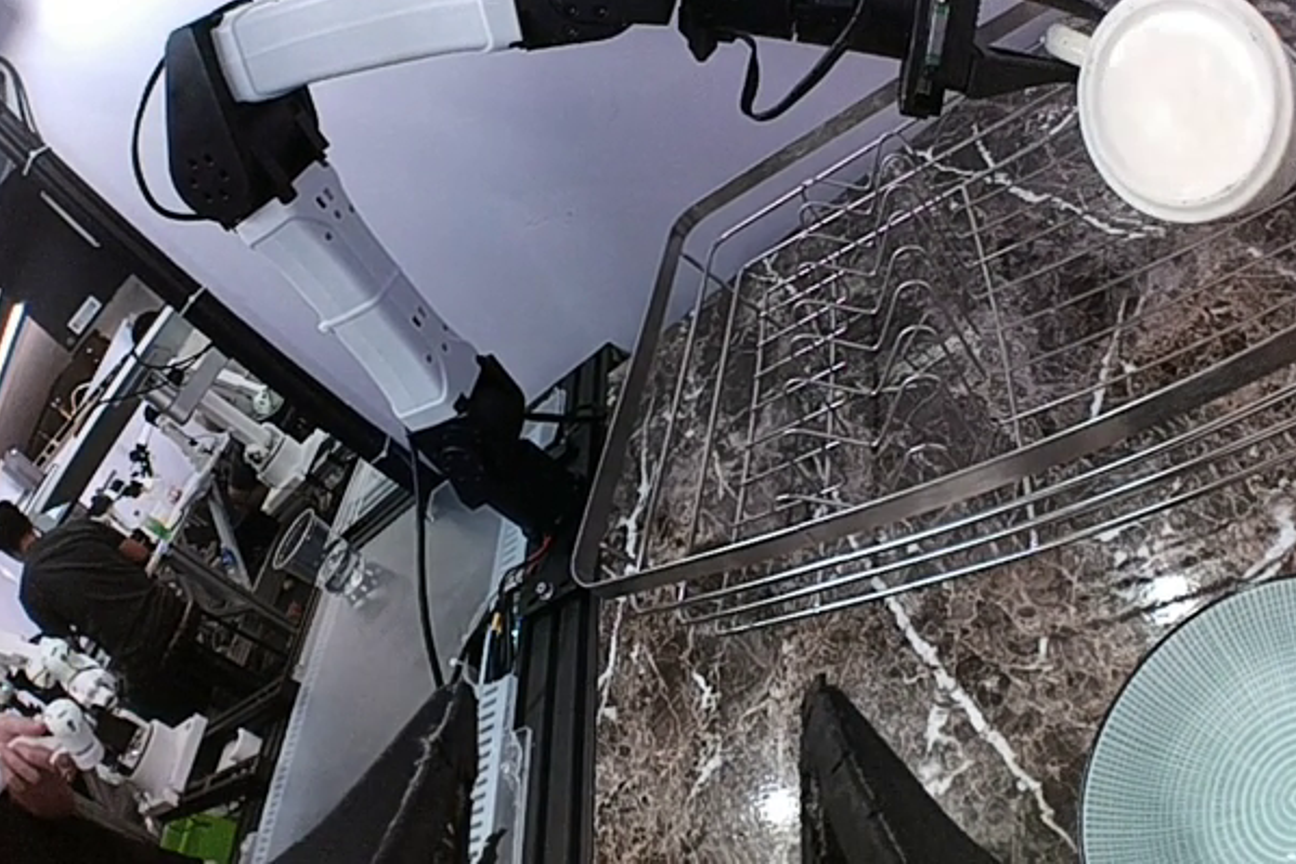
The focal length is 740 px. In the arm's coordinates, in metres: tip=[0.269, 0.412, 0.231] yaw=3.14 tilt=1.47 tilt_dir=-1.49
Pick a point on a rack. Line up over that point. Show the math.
Rack: at (874, 347)
Spot straight below the gripper: below the image
Gap right in the image: about 0.008 m
Gap up in the image: about 0.338 m
Image right, in the arm's axes = (cos(yaw), sin(yaw)) = (cos(3.14), sin(3.14)) = (-1.000, 0.002)
Image up, in the arm's axes = (-sin(yaw), cos(yaw)) = (-0.002, -1.000)
Move = gap right * image right + gap up * image up = 0.008 * (-1.000, 0.002) + 0.338 * (-0.002, -1.000) = (-0.009, -0.338) m
Target = tip + move = (0.269, 0.412) + (-0.009, -0.338) = (0.260, 0.074) m
Length of the move = sqrt((-0.009)^2 + (-0.338)^2) = 0.338 m
Lined up already (within 0.02 m)? 0.338 >= 0.02, so no
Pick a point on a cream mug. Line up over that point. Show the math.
Cream mug: at (1188, 94)
Spot straight below the gripper: below the image
Gap right in the image: about 0.199 m
Gap up in the image: about 0.194 m
Image right, in the arm's axes = (cos(yaw), sin(yaw)) = (cos(3.14), sin(3.14)) = (-1.000, 0.002)
Image up, in the arm's axes = (-sin(yaw), cos(yaw)) = (-0.002, -1.000)
Move = gap right * image right + gap up * image up = 0.199 * (-1.000, 0.002) + 0.194 * (-0.002, -1.000) = (-0.199, -0.194) m
Target = tip + move = (0.269, 0.412) + (-0.199, -0.194) = (0.070, 0.218) m
Length of the move = sqrt((-0.199)^2 + (-0.194)^2) = 0.278 m
Lined up already (within 0.02 m)? 0.278 >= 0.02, so no
